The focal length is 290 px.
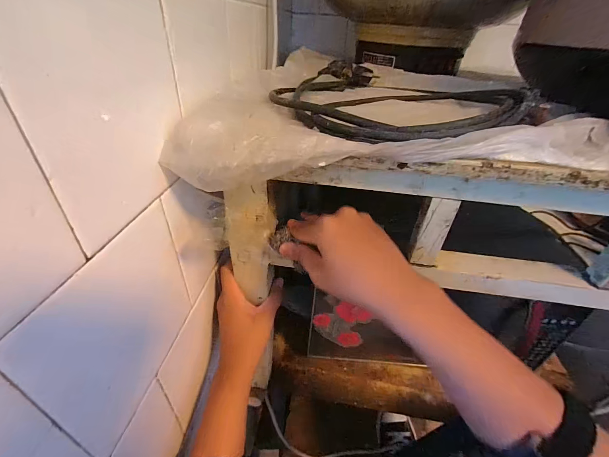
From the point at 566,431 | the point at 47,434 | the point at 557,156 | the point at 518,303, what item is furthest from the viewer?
the point at 518,303

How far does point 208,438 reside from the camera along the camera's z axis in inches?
12.67

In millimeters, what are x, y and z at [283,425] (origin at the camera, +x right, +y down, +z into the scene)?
(-62, 582, 847)

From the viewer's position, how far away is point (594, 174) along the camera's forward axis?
0.720 feet

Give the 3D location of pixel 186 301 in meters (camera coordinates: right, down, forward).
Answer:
(-0.133, 0.083, 0.323)

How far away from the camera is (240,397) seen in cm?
35.0

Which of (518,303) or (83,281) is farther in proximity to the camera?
(518,303)

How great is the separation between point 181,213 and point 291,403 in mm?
799

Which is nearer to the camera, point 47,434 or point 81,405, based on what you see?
point 47,434

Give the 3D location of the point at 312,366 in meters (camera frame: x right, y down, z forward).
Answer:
(0.017, 0.284, 0.590)

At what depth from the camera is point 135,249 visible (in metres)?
0.23

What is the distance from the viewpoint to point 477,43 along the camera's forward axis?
82.7 cm

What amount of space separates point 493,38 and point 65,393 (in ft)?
3.62

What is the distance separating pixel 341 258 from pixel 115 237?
0.17 metres

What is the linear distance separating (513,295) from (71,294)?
1.325ft

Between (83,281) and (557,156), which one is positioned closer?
(83,281)

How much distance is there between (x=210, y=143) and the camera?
9.43 inches

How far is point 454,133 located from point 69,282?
0.28 m

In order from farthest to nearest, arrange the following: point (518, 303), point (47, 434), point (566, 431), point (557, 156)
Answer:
point (518, 303)
point (557, 156)
point (566, 431)
point (47, 434)

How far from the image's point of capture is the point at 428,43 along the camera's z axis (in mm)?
513

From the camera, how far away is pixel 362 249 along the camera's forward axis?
0.25 meters

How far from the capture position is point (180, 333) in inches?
12.49

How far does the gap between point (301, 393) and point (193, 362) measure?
617mm
